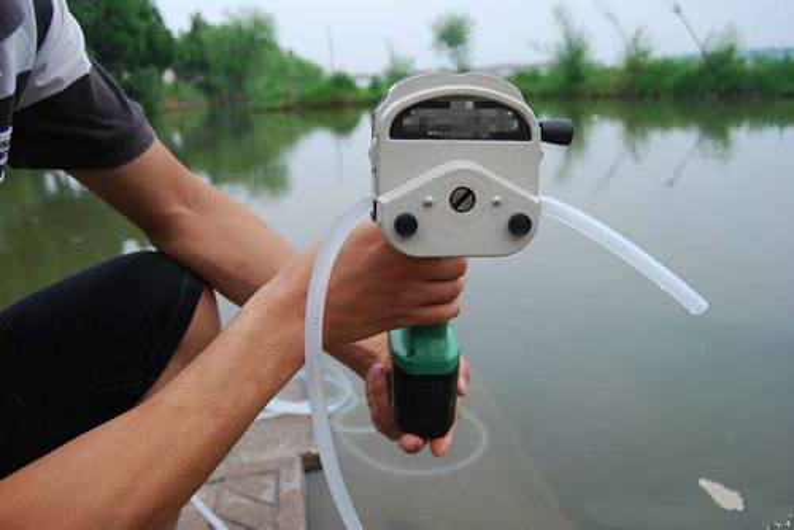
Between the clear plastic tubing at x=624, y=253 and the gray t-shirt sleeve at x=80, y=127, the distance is 56.9cm.
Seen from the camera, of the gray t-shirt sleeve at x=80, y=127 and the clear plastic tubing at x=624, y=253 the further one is the gray t-shirt sleeve.
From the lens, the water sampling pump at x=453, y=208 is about 65.2cm away.
